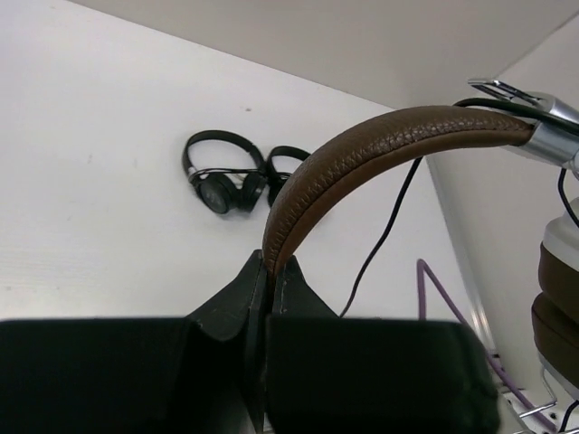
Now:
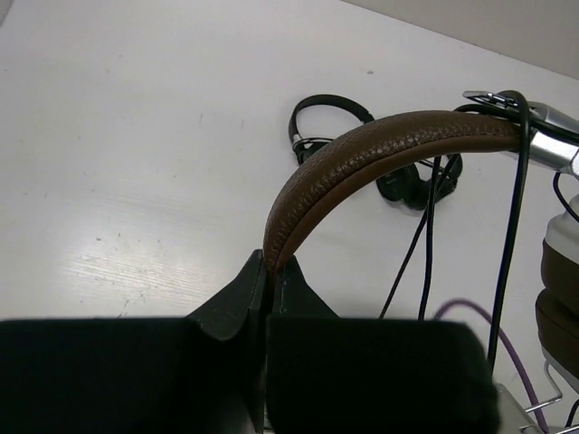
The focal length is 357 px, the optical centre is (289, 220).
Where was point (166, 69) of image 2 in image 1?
[44, 112]
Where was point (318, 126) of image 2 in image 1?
[210, 158]
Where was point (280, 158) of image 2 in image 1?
[177, 192]
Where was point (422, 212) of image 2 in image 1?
hidden
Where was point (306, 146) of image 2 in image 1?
[202, 177]
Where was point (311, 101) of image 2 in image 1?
[200, 137]
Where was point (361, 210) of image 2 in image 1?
[259, 230]
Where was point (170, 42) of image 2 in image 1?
[44, 84]
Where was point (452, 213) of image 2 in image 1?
[335, 223]
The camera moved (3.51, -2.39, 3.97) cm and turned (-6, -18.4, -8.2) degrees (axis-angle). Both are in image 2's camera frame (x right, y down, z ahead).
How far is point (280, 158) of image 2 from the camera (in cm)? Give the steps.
In image 1: (177, 192)
Lens distortion: small
With the camera's turn undone = (177, 192) rotated by (6, 18.4, 8.2) degrees = (302, 149)
Disparity in x = 302 − 280 = 22 px
Pixels from centre = 302 − 289 = 13 px
Depth = (focal length × move right − pixels from centre × move ahead) ÷ disparity = (357 × 3.51 − 13 × 3.97) ÷ 22 = (1253.07 − 51.61) ÷ 22 = 1201.46 ÷ 22 = 54.6 cm
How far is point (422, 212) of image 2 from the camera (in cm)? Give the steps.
In image 1: hidden, so can't triangulate
Estimated depth ≈ 59.1 cm
